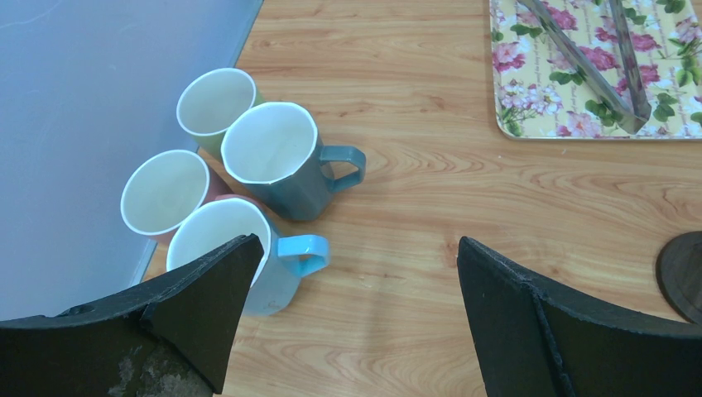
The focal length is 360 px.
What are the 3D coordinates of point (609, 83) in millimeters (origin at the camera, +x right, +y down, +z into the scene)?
(262, -123, 366)

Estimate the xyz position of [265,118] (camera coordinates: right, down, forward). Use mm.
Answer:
(-82, -75, 319)

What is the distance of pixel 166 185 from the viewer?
33.5cm

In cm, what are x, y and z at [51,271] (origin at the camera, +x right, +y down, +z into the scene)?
(-30.1, 6.9, 34.8)

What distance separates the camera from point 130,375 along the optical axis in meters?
0.068

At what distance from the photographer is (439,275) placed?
33.7 cm

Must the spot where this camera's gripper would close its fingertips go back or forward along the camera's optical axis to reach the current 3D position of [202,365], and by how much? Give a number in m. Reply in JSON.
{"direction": "back", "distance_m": 0.049}

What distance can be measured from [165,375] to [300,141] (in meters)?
0.268

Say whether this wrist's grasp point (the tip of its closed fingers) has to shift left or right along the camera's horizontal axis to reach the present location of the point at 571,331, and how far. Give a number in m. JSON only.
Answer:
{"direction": "right", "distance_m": 0.045}

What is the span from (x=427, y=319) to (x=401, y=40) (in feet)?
1.160

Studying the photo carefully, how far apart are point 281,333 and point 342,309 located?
0.063m

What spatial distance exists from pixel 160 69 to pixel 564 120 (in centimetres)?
47.7

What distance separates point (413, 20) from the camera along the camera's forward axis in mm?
483

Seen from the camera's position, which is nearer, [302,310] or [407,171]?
[302,310]

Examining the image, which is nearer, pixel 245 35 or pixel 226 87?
pixel 226 87

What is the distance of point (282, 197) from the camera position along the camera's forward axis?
30.6 cm

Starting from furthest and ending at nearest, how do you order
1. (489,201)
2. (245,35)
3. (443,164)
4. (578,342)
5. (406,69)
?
(245,35)
(406,69)
(443,164)
(489,201)
(578,342)

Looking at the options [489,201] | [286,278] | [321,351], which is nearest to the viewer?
[286,278]

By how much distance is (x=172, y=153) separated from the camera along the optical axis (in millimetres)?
317

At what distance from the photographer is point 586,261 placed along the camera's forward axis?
32.0 centimetres

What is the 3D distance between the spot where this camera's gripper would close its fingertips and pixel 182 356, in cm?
7.7

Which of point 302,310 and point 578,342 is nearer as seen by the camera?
point 578,342

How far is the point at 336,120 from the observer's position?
434 millimetres

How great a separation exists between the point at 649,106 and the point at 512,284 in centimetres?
38.4

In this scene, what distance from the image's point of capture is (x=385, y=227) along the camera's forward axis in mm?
367

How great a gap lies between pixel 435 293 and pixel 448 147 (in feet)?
0.523

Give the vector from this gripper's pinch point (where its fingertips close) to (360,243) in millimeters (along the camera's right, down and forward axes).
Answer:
(5, 25, 214)
